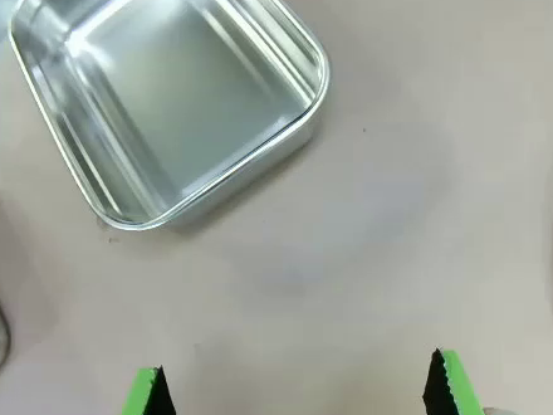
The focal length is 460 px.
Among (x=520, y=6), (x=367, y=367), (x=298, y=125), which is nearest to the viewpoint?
(x=298, y=125)

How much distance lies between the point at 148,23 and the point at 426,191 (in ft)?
0.658

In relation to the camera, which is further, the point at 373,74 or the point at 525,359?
the point at 373,74

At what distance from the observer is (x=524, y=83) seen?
0.773 feet

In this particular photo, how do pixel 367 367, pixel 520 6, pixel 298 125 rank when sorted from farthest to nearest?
pixel 520 6
pixel 367 367
pixel 298 125

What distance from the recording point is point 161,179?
0.837 ft

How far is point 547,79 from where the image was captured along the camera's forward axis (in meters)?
0.234

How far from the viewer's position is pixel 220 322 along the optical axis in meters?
0.238

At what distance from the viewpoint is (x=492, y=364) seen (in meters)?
0.213

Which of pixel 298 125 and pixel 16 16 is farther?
pixel 16 16

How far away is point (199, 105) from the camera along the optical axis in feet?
0.852

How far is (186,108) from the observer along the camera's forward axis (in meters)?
0.260

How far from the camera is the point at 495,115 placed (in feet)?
0.771

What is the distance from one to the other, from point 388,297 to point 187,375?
11.7 cm

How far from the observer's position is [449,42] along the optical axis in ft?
0.808

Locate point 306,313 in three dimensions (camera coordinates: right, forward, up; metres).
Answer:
(0.016, 0.232, -0.055)

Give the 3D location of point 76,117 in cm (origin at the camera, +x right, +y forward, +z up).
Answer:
(-11.6, 24.6, 5.4)

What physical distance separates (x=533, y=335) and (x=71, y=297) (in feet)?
0.876

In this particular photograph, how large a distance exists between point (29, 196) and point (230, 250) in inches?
5.60

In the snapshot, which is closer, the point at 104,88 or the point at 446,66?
the point at 446,66

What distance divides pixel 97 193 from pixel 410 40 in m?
0.193

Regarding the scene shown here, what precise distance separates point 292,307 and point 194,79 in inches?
5.65

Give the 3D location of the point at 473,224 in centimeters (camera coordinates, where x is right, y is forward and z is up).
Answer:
(10.4, 22.7, -0.7)
